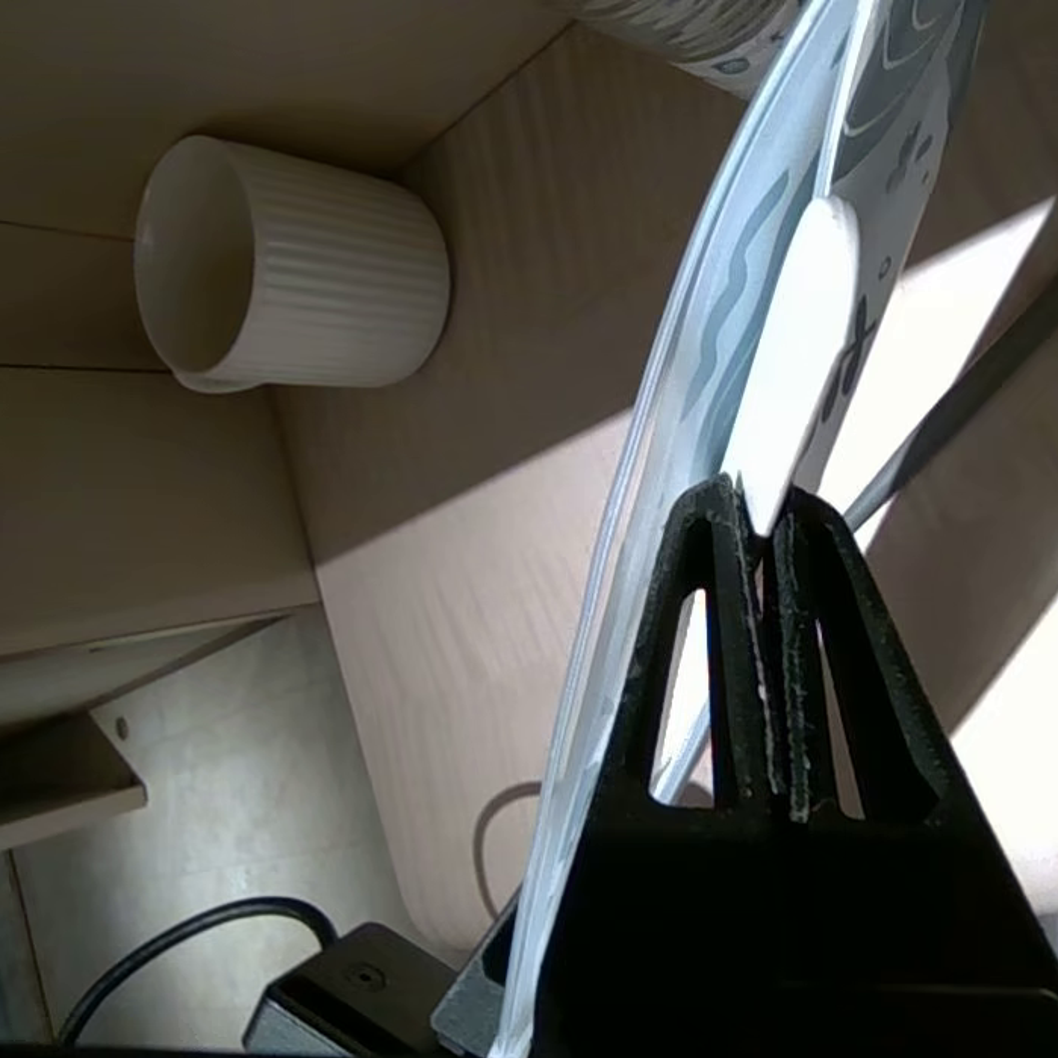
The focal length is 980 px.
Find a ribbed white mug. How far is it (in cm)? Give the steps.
Location: (292, 286)
Edge pixels: (133, 264), (448, 264)
Size in pixels = 448 - 133 = 315 px
Physical size ~ 13.8 cm
Depth = focal length * physical size / size in pixels = 980 * 13.8 / 315 = 42.9 cm
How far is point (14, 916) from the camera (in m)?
2.664
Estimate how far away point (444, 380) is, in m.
0.460
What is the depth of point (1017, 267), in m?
0.279
